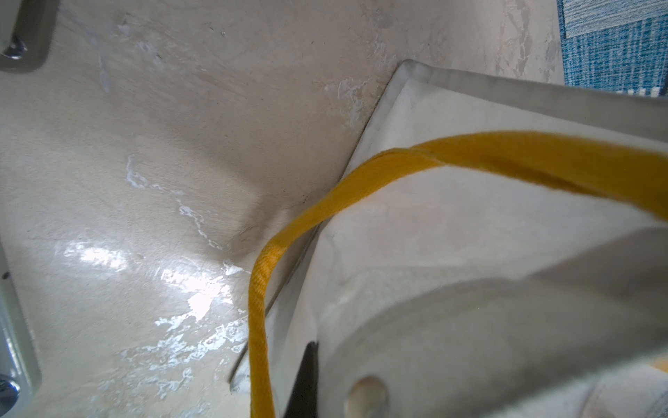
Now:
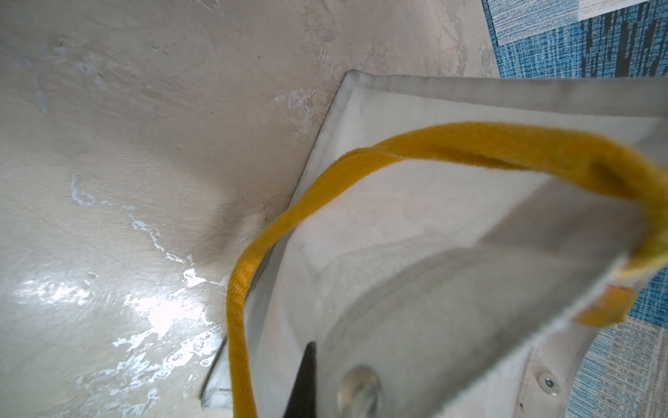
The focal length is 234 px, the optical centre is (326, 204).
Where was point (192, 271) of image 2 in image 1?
[231, 259]
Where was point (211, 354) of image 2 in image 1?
[242, 342]
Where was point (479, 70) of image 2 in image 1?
[541, 66]
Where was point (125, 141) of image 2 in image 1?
[177, 125]
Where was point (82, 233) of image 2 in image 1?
[133, 215]
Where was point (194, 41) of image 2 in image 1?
[250, 23]
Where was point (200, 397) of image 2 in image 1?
[230, 381]
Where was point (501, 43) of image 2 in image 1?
[570, 35]
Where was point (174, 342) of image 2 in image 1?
[209, 327]
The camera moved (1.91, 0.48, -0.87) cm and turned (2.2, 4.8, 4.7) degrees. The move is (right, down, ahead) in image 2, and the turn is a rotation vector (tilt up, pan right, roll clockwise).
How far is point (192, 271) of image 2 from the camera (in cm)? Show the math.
Match in image 1: (231, 259)
Lens distortion: small
Corrected for the turn = (231, 259) rotated by (-2.2, -4.8, -4.7) degrees = (212, 280)
Shift in x = 212 - 192 = 20 px
Pixels from centre = 212 - 326 = -114 px
Depth = (focal length × move right - pixels from centre × move ahead) / shift = (234 × 1.91 - (-114) × (-0.87)) / 20 = (446.94 - 99.18) / 20 = 347.76 / 20 = 17.4 cm
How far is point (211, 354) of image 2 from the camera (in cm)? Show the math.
Match in image 1: (242, 342)
Lens distortion: small, but non-square pixels can throw off triangulation
Estimated depth ≈ 20.3 cm
